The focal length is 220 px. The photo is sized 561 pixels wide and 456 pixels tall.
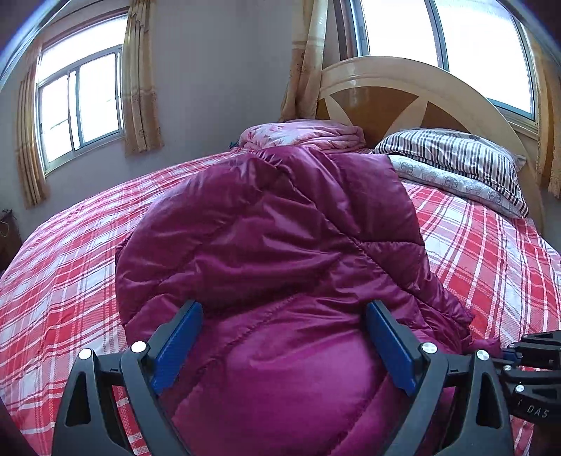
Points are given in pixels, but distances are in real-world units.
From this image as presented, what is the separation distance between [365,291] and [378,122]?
44.06 inches

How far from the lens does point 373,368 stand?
87 millimetres

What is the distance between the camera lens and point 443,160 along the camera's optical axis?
533 millimetres

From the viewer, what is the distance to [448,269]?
238mm

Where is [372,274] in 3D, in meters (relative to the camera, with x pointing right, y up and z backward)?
(0.056, -0.021, -0.125)

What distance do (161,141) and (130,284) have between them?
1860 millimetres

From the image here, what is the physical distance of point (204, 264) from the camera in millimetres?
113

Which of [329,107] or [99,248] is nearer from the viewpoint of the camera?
[99,248]

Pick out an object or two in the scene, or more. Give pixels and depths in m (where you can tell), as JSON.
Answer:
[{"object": "grey patterned pillow", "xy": [466, 182]}, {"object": "folded pink quilt", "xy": [305, 135], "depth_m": 0.808}, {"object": "striped pillow", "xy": [452, 151], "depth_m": 0.509}, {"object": "headboard", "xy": [382, 91], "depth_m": 0.816}]

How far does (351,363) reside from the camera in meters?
0.09

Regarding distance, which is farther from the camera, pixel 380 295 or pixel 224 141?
pixel 224 141

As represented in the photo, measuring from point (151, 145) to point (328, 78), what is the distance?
1427 mm

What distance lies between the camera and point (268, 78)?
1.46 m

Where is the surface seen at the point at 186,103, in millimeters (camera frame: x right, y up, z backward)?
(-846, 1204, -1471)

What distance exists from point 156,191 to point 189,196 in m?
0.55

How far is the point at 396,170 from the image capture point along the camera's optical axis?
0.62 m

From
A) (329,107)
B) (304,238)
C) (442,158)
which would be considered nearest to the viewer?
(304,238)

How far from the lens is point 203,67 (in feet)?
4.51
